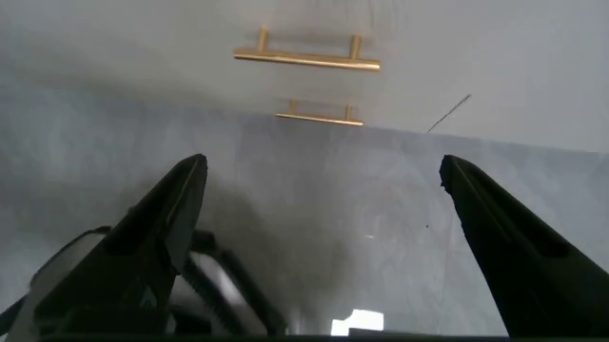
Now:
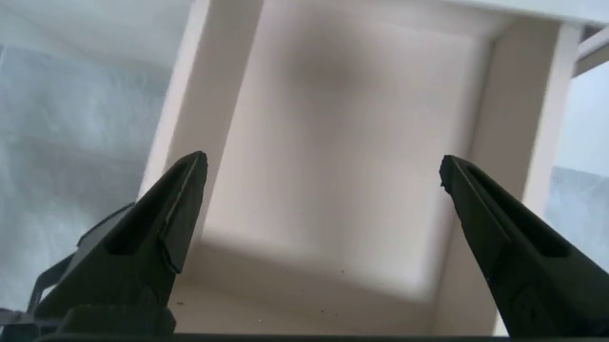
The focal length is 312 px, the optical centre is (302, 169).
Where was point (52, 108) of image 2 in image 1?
[14, 142]
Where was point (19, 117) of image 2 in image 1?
out of view
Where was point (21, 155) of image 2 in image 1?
out of view
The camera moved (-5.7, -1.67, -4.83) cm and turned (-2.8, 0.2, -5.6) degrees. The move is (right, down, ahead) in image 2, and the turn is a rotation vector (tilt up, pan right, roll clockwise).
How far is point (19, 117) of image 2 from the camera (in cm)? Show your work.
Match in image 1: out of view, so can't triangulate
Depth by eye ≈ 84.5 cm
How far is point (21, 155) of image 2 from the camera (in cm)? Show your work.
Match in image 1: out of view, so can't triangulate
Depth by eye ≈ 84.7 cm
